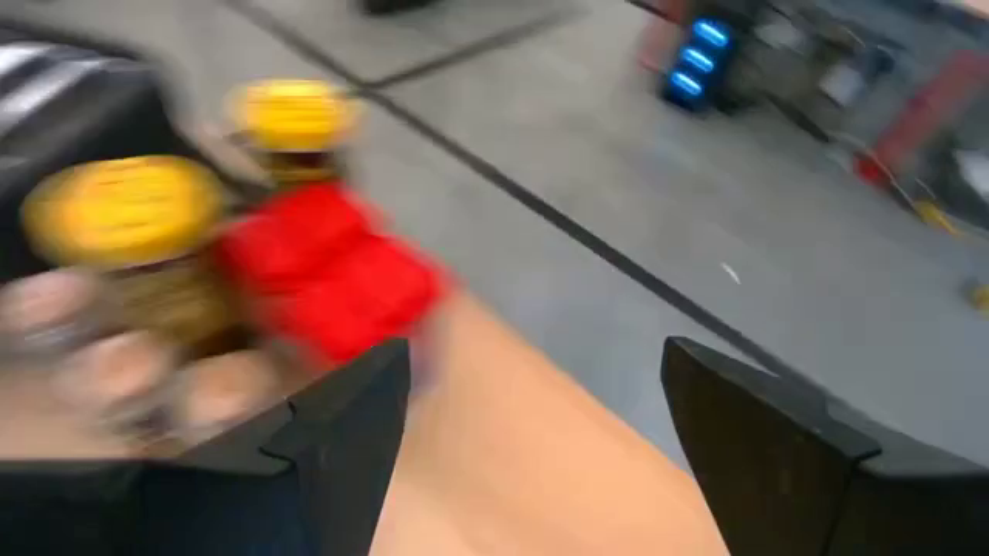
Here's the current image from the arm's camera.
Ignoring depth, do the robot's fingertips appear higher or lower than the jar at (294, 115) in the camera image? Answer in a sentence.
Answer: In the camera image, the robot's fingertips appear lower than the jar at (294, 115).
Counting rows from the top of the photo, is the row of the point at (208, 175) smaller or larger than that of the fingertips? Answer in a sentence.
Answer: The row number is smaller for the point at (208, 175).
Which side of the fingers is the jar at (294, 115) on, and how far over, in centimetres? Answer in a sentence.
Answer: Compared with the fingertips, the jar at (294, 115) sits off to the side by 10.5 centimetres left.
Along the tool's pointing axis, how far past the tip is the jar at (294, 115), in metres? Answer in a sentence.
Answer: Along the gripper's pointing direction, the jar at (294, 115) lies ahead of the fingertips by 0.154 metres.
